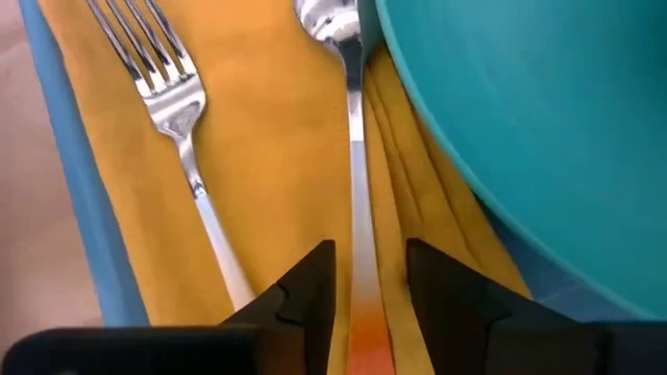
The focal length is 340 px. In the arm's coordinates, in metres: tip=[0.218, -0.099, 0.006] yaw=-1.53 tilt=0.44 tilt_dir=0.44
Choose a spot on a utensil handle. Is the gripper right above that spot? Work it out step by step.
Utensil handle: pixel (206, 208)
Where the gripper would land: (368, 248)
Offset right in the image ~ -0.060 m
Offset up in the image ~ 0.013 m
Image right, in the arm's axes = (cos(yaw), sin(yaw)) = (cos(-1.53), sin(-1.53)) = (0.041, -0.999)
Image up, in the arm's axes = (-sin(yaw), cos(yaw)) = (0.999, 0.041)
Move = offset right * image right + offset up * image up = -0.060 * (0.041, -0.999) + 0.013 * (0.999, 0.041) = (0.011, 0.060) m
Target = tip + move = (0.218, -0.099) + (0.011, 0.060) = (0.229, -0.039) m
Distance to move = sqrt(0.011**2 + 0.060**2) = 0.061 m
Lined up (within 0.02 m)? 0.061 >= 0.02, so no
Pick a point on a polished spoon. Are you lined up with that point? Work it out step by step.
Polished spoon: pixel (339, 36)
Where the gripper would land: (368, 248)
Offset right in the image ~ -0.009 m
Offset up in the image ~ 0.074 m
Image right, in the arm's axes = (cos(yaw), sin(yaw)) = (cos(-1.53), sin(-1.53)) = (0.041, -0.999)
Image up, in the arm's axes = (-sin(yaw), cos(yaw)) = (0.999, 0.041)
Move = offset right * image right + offset up * image up = -0.009 * (0.041, -0.999) + 0.074 * (0.999, 0.041) = (0.074, 0.012) m
Target = tip + move = (0.218, -0.099) + (0.074, 0.012) = (0.292, -0.087) m
Distance to move = sqrt(0.074**2 + 0.012**2) = 0.075 m
Lined up (within 0.02 m)? 0.075 >= 0.02, so no
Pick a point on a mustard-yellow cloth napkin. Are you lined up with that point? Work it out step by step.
Mustard-yellow cloth napkin: pixel (272, 129)
Where the gripper would land: (368, 248)
Offset right in the image ~ -0.035 m
Offset up in the image ~ 0.042 m
Image right, in the arm's axes = (cos(yaw), sin(yaw)) = (cos(-1.53), sin(-1.53)) = (0.041, -0.999)
Image up, in the arm's axes = (-sin(yaw), cos(yaw)) = (0.999, 0.041)
Move = offset right * image right + offset up * image up = -0.035 * (0.041, -0.999) + 0.042 * (0.999, 0.041) = (0.041, 0.037) m
Target = tip + move = (0.218, -0.099) + (0.041, 0.037) = (0.259, -0.062) m
Distance to move = sqrt(0.041**2 + 0.037**2) = 0.055 m
Lined up (within 0.02 m)? 0.055 >= 0.02, so no
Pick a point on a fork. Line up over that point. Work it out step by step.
Fork: pixel (172, 95)
Where the gripper would land: (368, 248)
Offset right in the image ~ -0.076 m
Offset up in the image ~ 0.058 m
Image right, in the arm's axes = (cos(yaw), sin(yaw)) = (cos(-1.53), sin(-1.53)) = (0.041, -0.999)
Image up, in the arm's axes = (-sin(yaw), cos(yaw)) = (0.999, 0.041)
Move = offset right * image right + offset up * image up = -0.076 * (0.041, -0.999) + 0.058 * (0.999, 0.041) = (0.055, 0.078) m
Target = tip + move = (0.218, -0.099) + (0.055, 0.078) = (0.273, -0.021) m
Distance to move = sqrt(0.055**2 + 0.078**2) = 0.095 m
Lined up before moving (within 0.02 m)? 0.095 >= 0.02, so no
